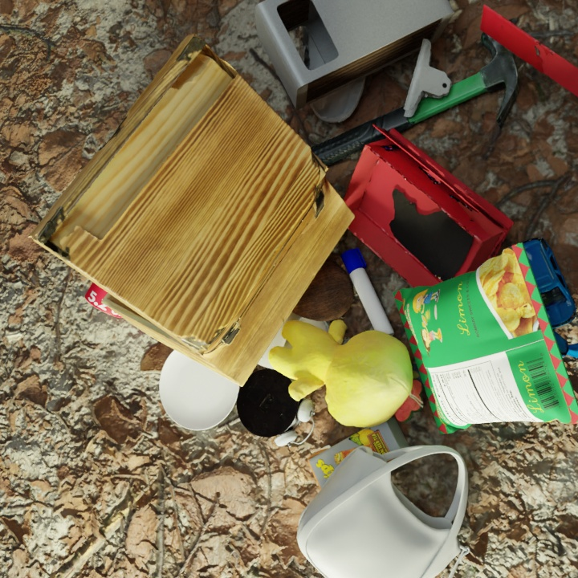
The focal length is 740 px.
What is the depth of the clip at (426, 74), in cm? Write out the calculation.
Opposite edges: (429, 39), (406, 118)
Real span across the view: about 11.1 cm
Span in the image = sqrt((429 - 406)^2 + (118 - 39)^2) = 82 px
Distance = focal length * real span / span in the image = 740 * 11.1 / 82 = 100.2 cm
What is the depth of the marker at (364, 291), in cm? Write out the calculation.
Opposite edges: (349, 249), (384, 333)
Real span across the view: about 12.7 cm
Span in the image = sqrt((384 - 349)^2 + (333 - 249)^2) = 91 px
Distance = focal length * real span / span in the image = 740 * 12.7 / 91 = 103.3 cm
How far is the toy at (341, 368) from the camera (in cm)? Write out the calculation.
Opposite edges: (269, 363), (412, 363)
Real span across the view: about 18.4 cm
Span in the image = 412 - 269 = 143 px
Distance = focal length * real span / span in the image = 740 * 18.4 / 143 = 95.2 cm
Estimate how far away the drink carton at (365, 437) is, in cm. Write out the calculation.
Opposite edges: (313, 471), (400, 429)
Real span across the view: about 12.9 cm
Span in the image = sqrt((400 - 313)^2 + (471 - 429)^2) = 97 px
Distance = focal length * real span / span in the image = 740 * 12.9 / 97 = 98.4 cm
